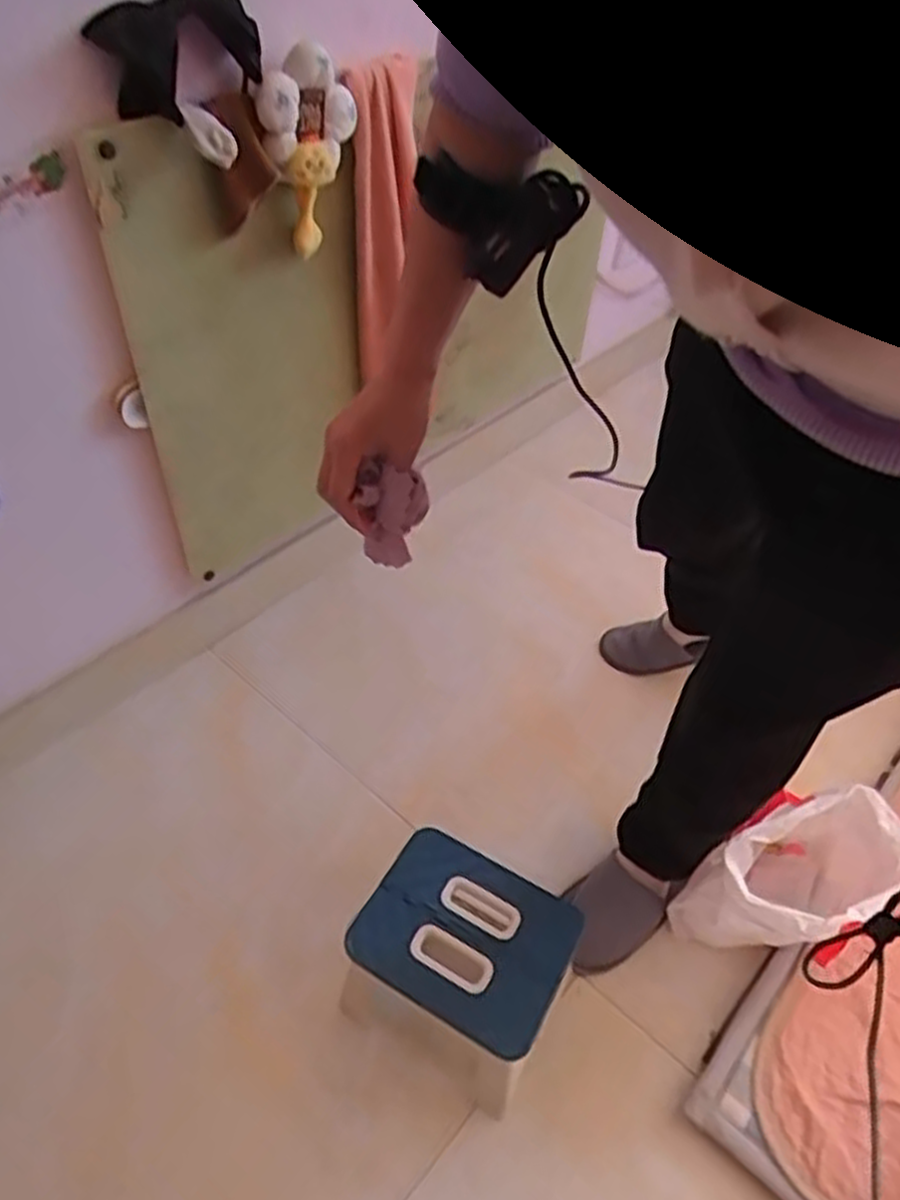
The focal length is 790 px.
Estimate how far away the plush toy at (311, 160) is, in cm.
103.0
